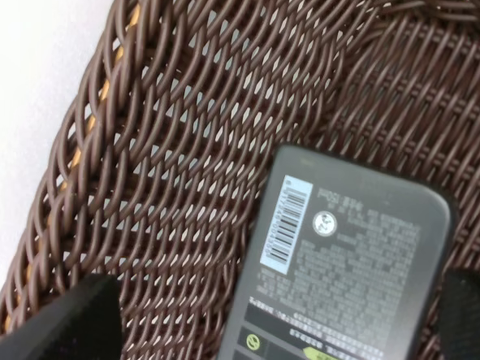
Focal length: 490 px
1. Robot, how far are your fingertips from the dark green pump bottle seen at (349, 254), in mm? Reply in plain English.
Roughly 45 millimetres.
